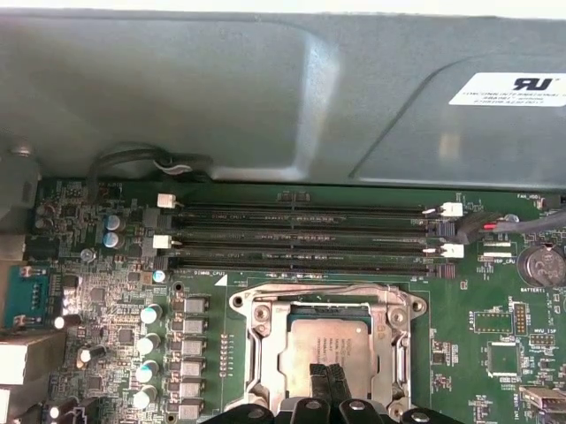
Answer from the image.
Operator: Looking at this photo, what's the depth of the spot at pixel (455, 100)?
Robot: about 9.1 cm
Operator: What is the depth value of the spot at pixel (257, 42)?
Robot: about 7.3 cm
Operator: Assess if the spot at pixel (534, 148) is at a larger distance from the camera than the spot at pixel (97, 47).
Robot: yes
Operator: Distance from the spot at pixel (534, 148) to the spot at pixel (499, 155)?
Robot: about 1.2 cm
Operator: Depth to the spot at pixel (288, 227), please.
Robot: about 18.6 cm
